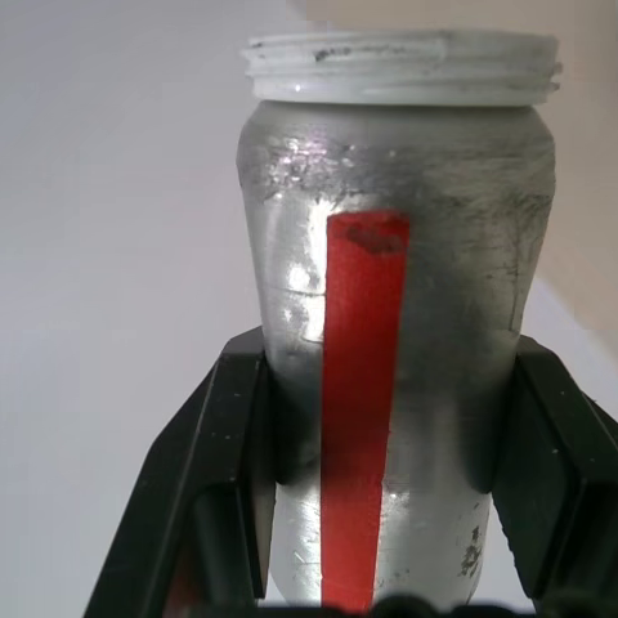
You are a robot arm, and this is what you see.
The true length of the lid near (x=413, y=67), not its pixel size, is 1.5 in.
